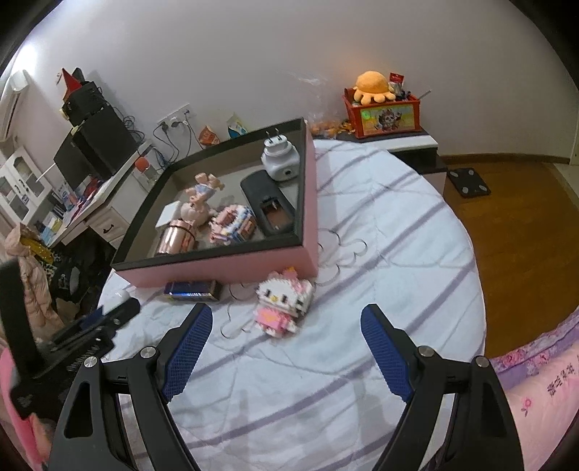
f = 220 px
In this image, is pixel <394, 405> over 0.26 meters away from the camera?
no

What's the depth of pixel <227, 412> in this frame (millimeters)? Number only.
150

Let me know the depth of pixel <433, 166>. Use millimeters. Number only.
802

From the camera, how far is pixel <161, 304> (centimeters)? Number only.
25.0

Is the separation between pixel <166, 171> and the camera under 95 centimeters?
yes

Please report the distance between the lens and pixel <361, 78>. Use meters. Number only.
0.718

